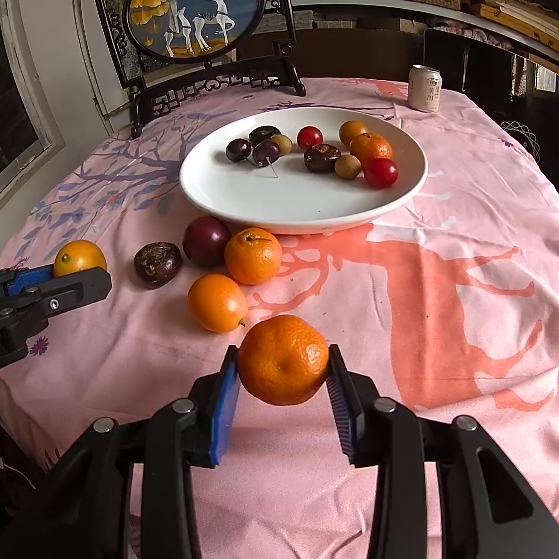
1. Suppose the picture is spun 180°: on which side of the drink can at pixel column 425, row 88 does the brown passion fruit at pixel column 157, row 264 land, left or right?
right
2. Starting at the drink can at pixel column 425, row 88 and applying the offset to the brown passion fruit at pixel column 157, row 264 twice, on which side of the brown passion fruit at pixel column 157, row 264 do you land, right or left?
left
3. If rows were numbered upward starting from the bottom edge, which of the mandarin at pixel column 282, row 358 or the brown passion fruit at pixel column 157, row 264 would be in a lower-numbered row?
the mandarin
